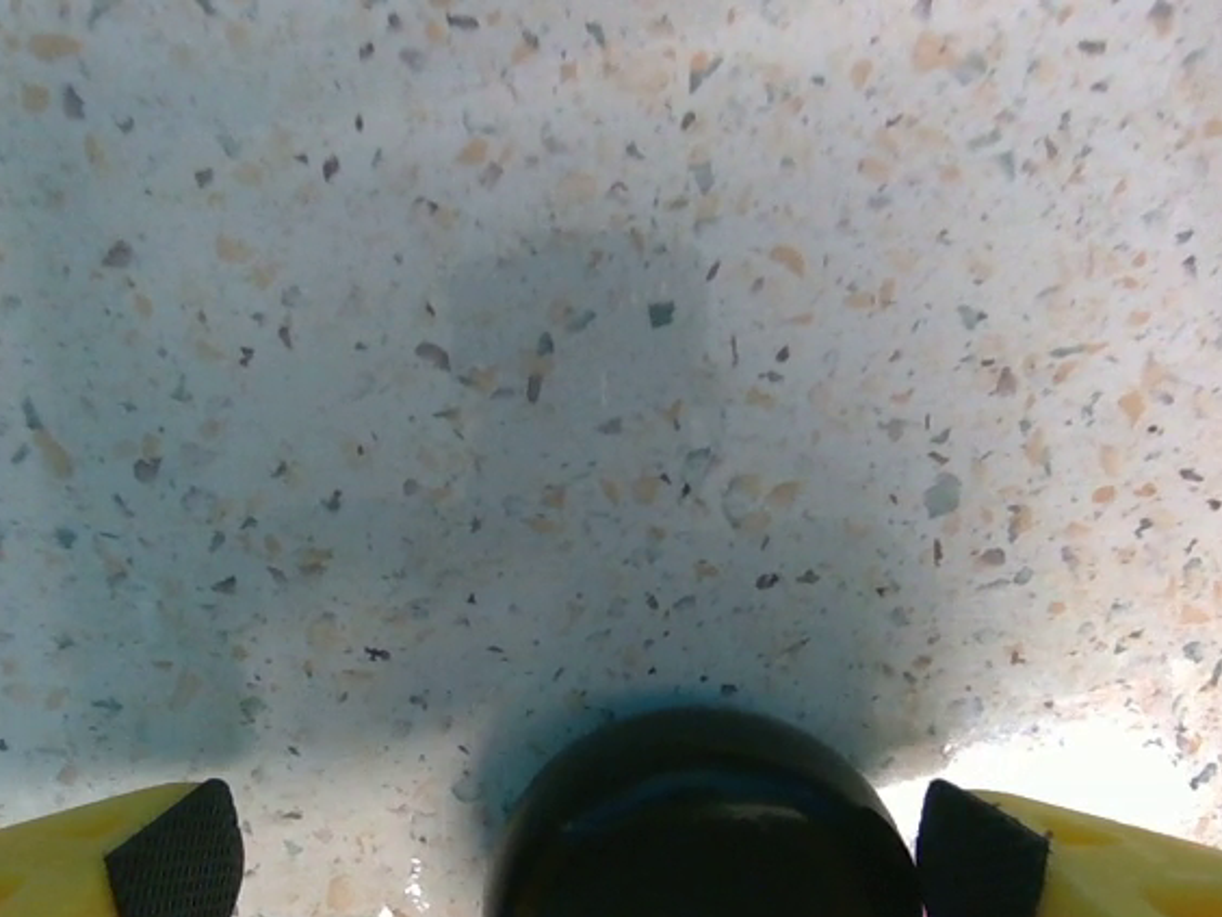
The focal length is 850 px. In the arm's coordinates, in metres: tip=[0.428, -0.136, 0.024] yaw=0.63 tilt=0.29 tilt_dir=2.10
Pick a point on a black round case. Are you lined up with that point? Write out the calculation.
Black round case: at (703, 879)
Where the gripper would land: (579, 829)
Gap right in the image ≈ 0.013 m
Gap up in the image ≈ -0.003 m
Image right, in the arm's axes = (cos(yaw), sin(yaw)) = (cos(0.63), sin(0.63)) = (0.808, 0.589)
Image up, in the arm's axes = (-sin(yaw), cos(yaw)) = (-0.589, 0.808)
Move = gap right × image right + gap up × image up = 0.013 × (0.808, 0.589) + (-0.003) × (-0.589, 0.808) = (0.012, 0.005) m
Target = tip + move = (0.428, -0.136) + (0.012, 0.005) = (0.440, -0.131) m
Distance to move = √(0.012² + 0.005²) = 0.013 m
Lined up (within 0.02 m)? 0.013 < 0.02, so yes
